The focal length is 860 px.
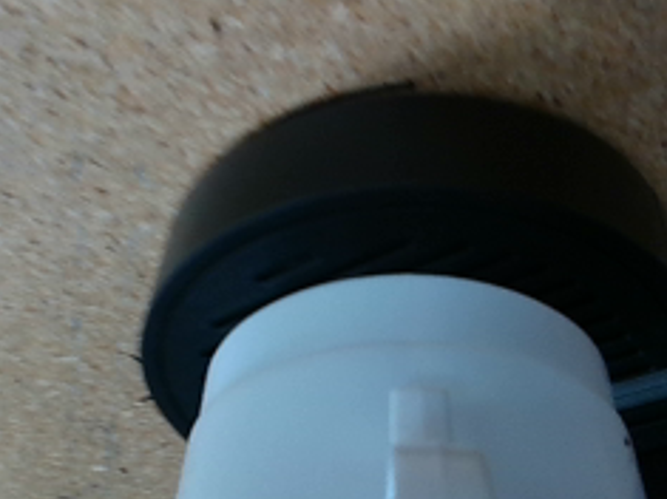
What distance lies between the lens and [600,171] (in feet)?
0.534

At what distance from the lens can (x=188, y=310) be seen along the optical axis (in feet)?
0.571

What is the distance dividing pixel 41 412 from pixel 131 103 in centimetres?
12.4

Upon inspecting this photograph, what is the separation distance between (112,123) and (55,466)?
0.148m

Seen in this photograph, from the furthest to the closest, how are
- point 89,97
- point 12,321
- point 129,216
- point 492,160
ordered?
point 12,321 → point 129,216 → point 89,97 → point 492,160

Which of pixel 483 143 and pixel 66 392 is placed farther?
pixel 66 392

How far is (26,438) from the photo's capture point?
0.271 meters

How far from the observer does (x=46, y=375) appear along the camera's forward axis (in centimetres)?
24.6

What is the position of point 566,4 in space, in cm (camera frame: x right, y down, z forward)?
(4.1, -4.3, 15.4)

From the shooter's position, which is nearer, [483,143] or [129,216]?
[483,143]

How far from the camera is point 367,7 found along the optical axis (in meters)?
0.157

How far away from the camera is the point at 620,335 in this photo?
17.2 centimetres

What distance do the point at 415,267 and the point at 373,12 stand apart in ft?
0.154

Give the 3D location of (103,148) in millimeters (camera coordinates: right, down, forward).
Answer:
(-48, -21, 185)

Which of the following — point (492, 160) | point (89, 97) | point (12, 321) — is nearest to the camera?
point (492, 160)

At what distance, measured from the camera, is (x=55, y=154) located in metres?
0.187

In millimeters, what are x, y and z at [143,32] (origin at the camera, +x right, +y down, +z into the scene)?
(-35, -40, 164)

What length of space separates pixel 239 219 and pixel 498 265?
0.158ft

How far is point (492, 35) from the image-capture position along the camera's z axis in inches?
6.29

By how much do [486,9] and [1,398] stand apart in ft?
0.594

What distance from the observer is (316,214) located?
15.4cm

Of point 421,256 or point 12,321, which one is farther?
point 12,321

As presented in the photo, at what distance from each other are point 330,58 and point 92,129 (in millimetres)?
53
